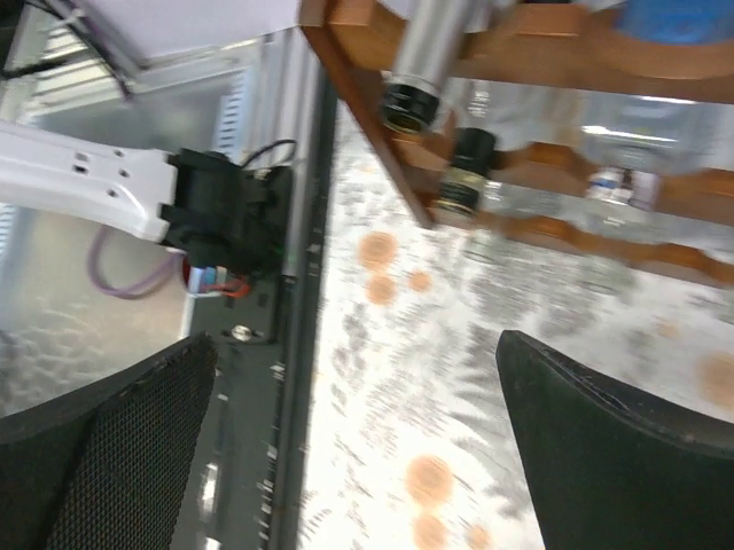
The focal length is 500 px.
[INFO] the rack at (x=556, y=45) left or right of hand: right
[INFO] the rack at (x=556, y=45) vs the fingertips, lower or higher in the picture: higher
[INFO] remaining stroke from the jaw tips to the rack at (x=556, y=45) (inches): 5
